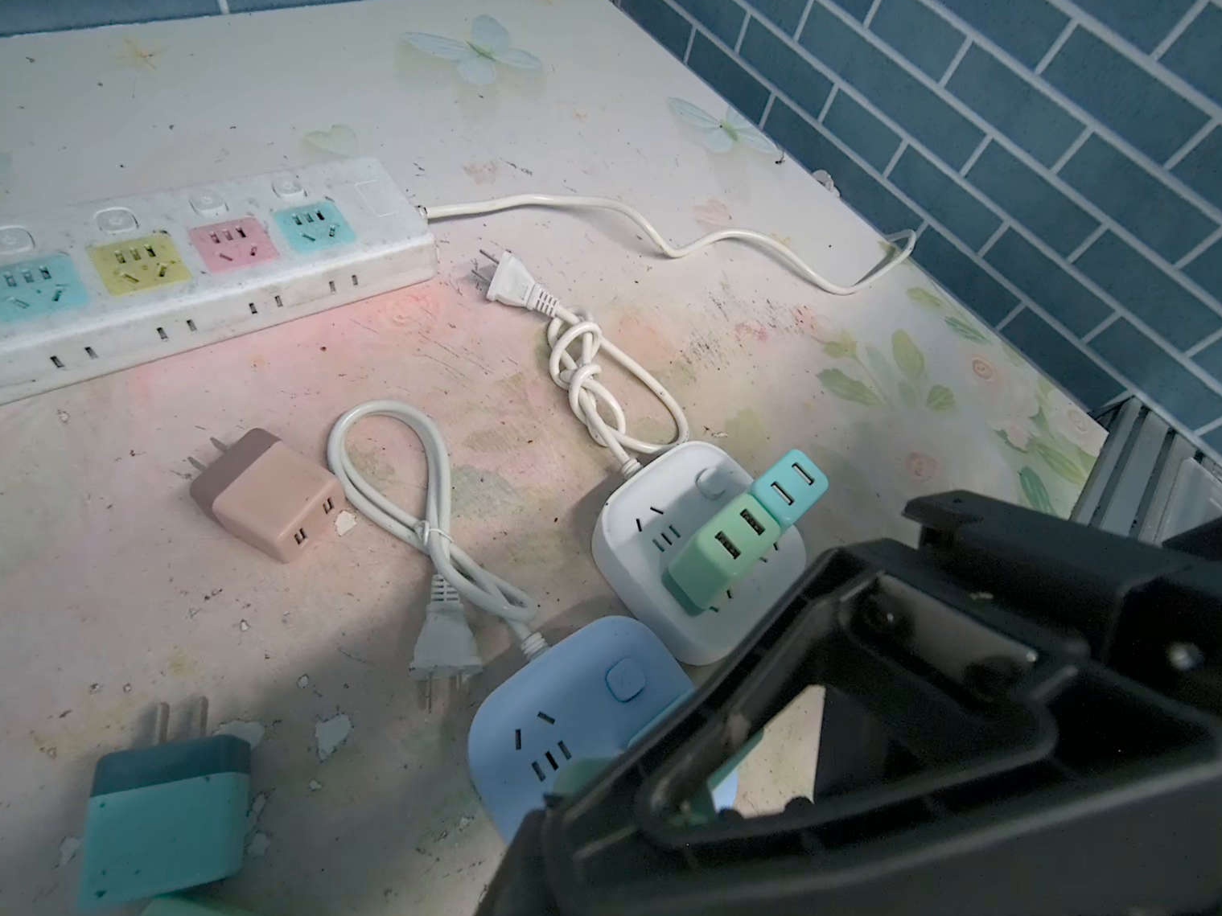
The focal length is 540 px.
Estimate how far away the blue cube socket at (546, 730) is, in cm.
21.5
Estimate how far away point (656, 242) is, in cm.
40.9
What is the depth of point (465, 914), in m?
0.212
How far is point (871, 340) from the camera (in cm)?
45.2
